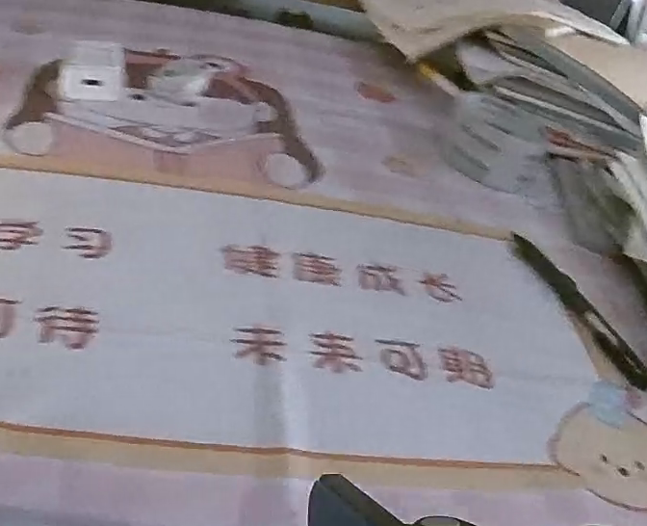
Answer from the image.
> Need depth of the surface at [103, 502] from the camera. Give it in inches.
9.5 inches or so.
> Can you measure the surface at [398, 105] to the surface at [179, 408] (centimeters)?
Estimated: 41.6 centimeters.
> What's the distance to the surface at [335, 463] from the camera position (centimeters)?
Approximately 29.1 centimeters.
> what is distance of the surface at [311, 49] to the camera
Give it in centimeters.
Close to 69.1 centimeters.
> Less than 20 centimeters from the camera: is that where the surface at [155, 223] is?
no
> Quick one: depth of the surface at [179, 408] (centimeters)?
Somewhere near 28.8 centimeters.
